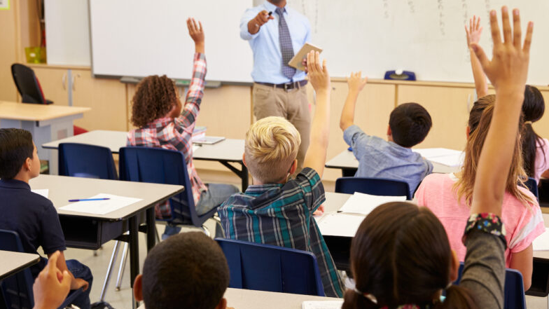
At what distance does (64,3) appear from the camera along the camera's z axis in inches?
264

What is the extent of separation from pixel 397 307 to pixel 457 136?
4.64 metres

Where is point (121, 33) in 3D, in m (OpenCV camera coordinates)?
(-1.48, -1.18, 6.43)

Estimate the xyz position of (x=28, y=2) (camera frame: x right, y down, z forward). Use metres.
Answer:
(-2.58, -1.59, 6.96)

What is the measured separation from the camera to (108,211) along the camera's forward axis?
2.69 metres

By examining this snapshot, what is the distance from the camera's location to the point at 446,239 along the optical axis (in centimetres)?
98

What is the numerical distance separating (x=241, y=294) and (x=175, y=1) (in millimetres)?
4805

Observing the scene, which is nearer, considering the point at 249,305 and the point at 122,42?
the point at 249,305

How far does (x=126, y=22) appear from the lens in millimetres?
6391

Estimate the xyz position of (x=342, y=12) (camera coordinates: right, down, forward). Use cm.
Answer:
(58, -121, 562)

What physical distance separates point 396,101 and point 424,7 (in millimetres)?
794

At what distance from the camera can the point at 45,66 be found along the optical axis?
6808 millimetres

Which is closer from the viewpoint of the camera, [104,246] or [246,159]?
[246,159]

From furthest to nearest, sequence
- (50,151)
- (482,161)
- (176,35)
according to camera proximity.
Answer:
1. (176,35)
2. (50,151)
3. (482,161)

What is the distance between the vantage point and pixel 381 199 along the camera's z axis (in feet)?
8.97

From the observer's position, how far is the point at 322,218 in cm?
256

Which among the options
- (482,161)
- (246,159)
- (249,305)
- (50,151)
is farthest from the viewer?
(50,151)

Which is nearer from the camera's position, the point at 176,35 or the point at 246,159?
the point at 246,159

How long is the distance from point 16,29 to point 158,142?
13.4 feet

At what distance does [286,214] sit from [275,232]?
67mm

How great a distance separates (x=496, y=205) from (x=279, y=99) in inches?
152

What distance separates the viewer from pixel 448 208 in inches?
77.1

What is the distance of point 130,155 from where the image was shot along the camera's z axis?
3.50 metres
